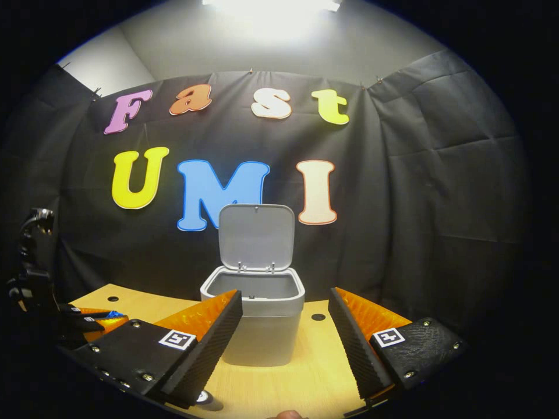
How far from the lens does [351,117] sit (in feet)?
2.672

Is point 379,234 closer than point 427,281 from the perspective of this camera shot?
No

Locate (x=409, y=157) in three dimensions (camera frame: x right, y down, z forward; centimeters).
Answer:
(59.2, -27.8, 66.5)

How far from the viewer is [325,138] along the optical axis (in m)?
0.778

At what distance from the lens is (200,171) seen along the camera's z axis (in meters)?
0.666

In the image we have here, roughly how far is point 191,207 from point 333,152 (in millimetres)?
652

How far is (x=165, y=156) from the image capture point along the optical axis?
0.643m

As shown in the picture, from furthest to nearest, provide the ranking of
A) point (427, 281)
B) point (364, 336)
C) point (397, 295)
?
point (397, 295) > point (427, 281) > point (364, 336)

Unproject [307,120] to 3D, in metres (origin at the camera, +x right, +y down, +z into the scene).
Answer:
(0.125, -0.474, 0.772)

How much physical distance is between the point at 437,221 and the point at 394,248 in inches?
9.82

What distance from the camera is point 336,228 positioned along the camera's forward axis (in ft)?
2.487

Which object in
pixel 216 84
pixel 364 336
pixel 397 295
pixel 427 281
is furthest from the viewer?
pixel 216 84

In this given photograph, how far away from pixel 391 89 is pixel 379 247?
1016mm

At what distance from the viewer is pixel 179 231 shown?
25.40 inches

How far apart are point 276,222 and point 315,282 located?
0.447 m

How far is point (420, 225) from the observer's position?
611mm

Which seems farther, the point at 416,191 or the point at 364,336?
the point at 416,191

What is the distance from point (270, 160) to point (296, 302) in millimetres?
604

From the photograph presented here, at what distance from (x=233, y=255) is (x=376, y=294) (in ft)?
2.443

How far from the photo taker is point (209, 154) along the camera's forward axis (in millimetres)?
685

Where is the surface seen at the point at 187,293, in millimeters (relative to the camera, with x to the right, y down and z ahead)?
(-392, 395, 639)

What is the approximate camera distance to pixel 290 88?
0.781 m

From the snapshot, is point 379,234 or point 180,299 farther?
point 379,234
